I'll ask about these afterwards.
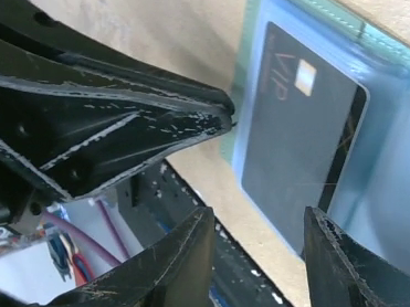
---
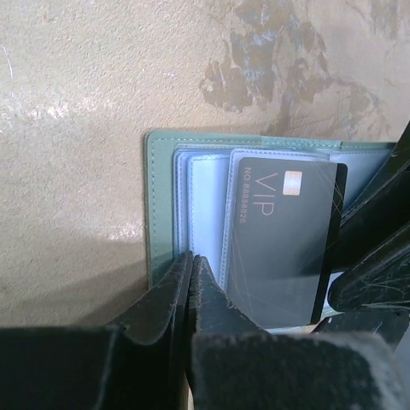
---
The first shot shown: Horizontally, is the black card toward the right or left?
right
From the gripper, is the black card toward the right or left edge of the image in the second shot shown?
right
